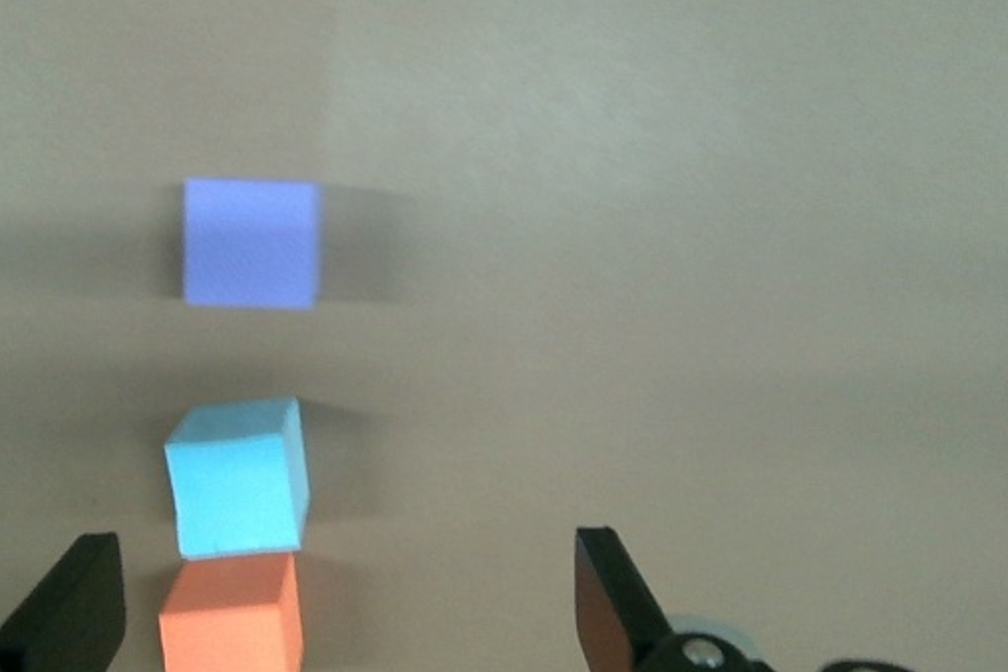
1. Find the true width of the blue block at (251, 231). In centimeters, please. A rough figure will do.
6
2. How far into the scene is the small light sky-blue matte cube at (233, 454), counting from the camera (centimeters)? A rough figure will do.
37
3. distance camera the blue block at (251, 231)
In centimeters, please. A rough figure will do.
36
4. What's the distance from my viewpoint to the orange block at (229, 619) (centimeters)? A rough figure will do.
39
